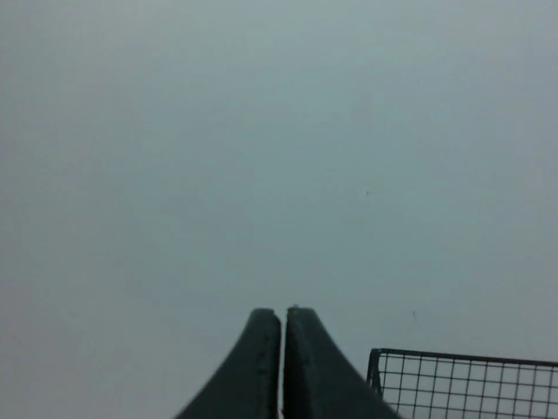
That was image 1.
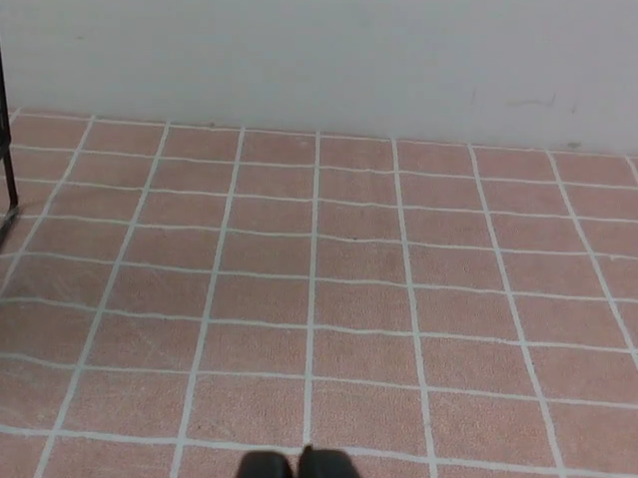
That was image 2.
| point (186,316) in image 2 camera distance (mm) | 411 |
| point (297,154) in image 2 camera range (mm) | 566 |
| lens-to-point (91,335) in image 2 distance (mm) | 394 |
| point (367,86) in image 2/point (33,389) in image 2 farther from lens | point (367,86) in image 2 |
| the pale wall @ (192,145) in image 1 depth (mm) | 521 |
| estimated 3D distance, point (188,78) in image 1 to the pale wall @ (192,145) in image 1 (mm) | 64 |
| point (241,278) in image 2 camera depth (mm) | 441 |
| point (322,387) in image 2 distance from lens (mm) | 376 |
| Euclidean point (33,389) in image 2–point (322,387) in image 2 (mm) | 119 |
